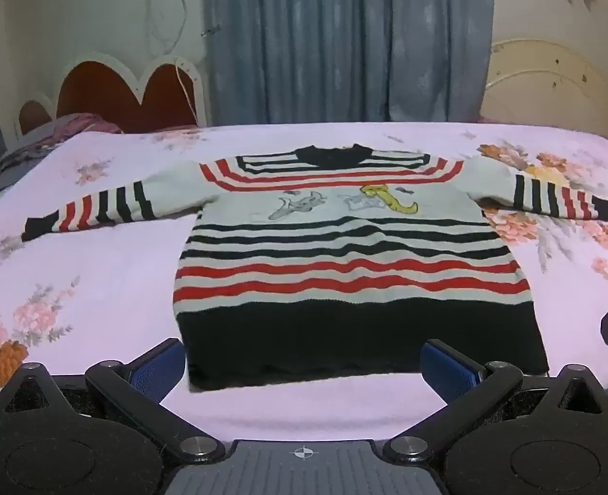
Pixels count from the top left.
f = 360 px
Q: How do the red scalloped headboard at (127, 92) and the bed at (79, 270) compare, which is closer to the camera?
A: The bed.
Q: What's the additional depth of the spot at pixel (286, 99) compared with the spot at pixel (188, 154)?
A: Around 104.6 centimetres.
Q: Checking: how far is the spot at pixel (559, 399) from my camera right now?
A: Around 6.4 centimetres.
